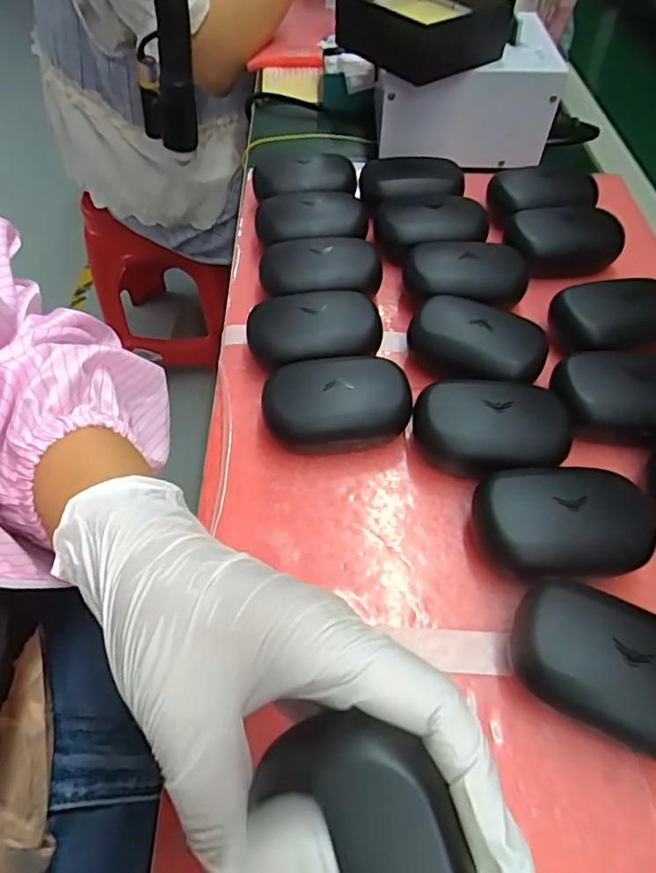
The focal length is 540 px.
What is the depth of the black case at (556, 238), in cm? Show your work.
Endpoints: (503, 241), (625, 233)
Real span ≈ 9.3 cm
Apparent span = √((625 - 503)² + (241 - 233)²) = 122 px
Depth = focal length × real span / apparent span = 540 × 9.3 / 122 = 41.2 cm
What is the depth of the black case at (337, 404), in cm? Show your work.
Endpoints: (262, 409), (412, 399)
Real span ≈ 9.0 cm
Apparent span = √((412 - 262)² + (409 - 399)²) = 150 px
Depth = focal length × real span / apparent span = 540 × 9.0 / 150 = 32.4 cm
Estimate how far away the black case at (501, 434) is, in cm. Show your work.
Endpoints: (413, 428), (570, 428)
Real span ≈ 9.0 cm
Apparent span = 570 - 413 = 157 px
Depth = focal length × real span / apparent span = 540 × 9.0 / 157 = 31.0 cm
